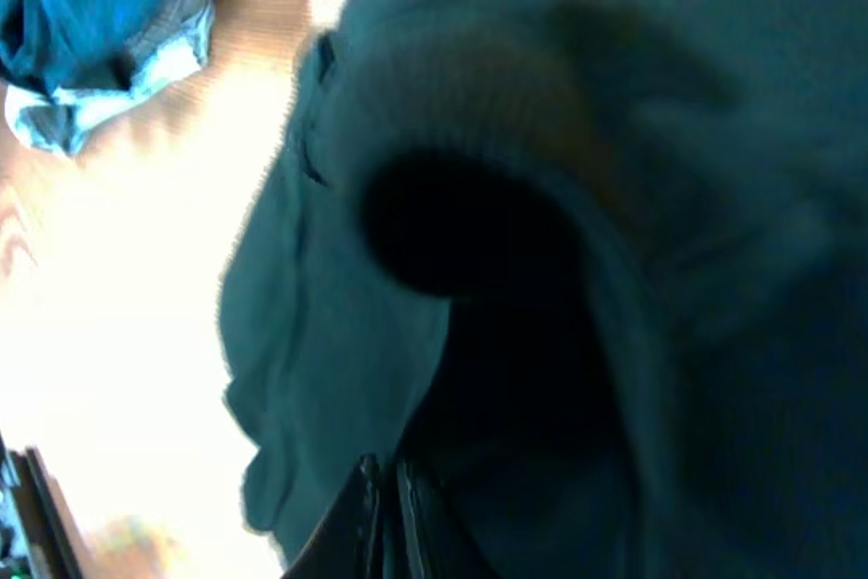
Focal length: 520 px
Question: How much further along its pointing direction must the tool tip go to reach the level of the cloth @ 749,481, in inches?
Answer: 0.6 in.

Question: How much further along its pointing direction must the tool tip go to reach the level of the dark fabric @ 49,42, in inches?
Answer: 9.6 in.

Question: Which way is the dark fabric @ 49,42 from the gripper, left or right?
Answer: Left.

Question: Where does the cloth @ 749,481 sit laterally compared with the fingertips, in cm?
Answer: Right: 7.8 cm.

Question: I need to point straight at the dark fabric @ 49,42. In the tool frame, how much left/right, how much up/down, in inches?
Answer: Left: 7.8 in; up: 3.0 in.

